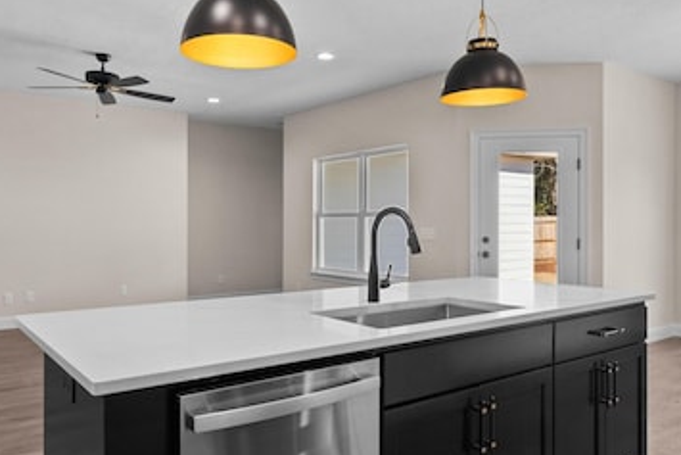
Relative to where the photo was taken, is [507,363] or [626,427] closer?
[507,363]

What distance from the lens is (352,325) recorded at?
1866 mm

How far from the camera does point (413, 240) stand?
2.26m

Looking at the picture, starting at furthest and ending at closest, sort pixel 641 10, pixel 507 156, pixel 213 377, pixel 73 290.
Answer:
pixel 73 290
pixel 507 156
pixel 641 10
pixel 213 377

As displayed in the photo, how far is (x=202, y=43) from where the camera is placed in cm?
198

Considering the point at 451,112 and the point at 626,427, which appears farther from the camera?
the point at 451,112

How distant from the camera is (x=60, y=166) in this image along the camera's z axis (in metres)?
7.07

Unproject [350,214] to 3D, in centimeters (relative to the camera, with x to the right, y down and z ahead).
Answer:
(12, -17, 757)

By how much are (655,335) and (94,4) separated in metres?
6.03

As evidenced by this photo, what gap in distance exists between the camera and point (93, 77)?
17.1ft

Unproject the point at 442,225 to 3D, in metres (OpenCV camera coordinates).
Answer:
(1.08, -0.01, 6.26)

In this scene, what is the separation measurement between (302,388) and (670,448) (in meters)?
2.70

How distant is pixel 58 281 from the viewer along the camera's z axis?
7.06 meters

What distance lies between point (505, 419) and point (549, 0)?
10.4 ft

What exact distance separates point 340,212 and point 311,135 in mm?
1158

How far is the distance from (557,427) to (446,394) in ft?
2.22

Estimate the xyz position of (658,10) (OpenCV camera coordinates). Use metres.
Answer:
(2.29, -1.56, 4.31)

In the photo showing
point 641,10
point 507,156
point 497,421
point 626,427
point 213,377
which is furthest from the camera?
point 507,156

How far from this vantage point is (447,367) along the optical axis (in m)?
1.85

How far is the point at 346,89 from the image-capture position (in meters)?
6.86

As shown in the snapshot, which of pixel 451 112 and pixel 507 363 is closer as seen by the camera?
pixel 507 363

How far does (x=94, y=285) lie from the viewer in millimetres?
7317

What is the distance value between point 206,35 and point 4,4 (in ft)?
10.4
